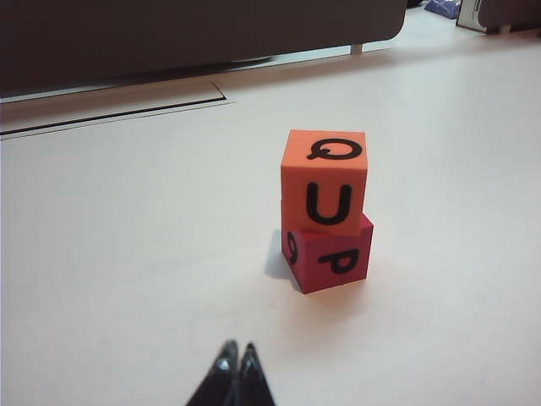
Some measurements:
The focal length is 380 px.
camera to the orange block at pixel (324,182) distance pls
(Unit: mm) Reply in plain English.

The z-distance from the camera to the orange block at pixel (324,182) is 233mm.

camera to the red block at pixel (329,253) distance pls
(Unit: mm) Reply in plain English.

The z-distance from the camera to the red block at pixel (329,253) is 264mm.

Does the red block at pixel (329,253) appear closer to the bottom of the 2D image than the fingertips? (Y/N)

N.

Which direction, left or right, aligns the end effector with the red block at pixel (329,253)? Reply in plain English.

To center on the red block at pixel (329,253), the arm must translate right.

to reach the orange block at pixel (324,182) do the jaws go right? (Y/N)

Y

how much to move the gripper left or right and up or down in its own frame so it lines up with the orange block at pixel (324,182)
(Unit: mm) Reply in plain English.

The alignment correction needed for the orange block at pixel (324,182) in the gripper's own frame is 36mm right and 22mm down.

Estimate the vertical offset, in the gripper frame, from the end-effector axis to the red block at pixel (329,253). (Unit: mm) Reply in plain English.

The TCP, moving up or down in the gripper's own frame to center on the red block at pixel (329,253), needs to go 78mm down.

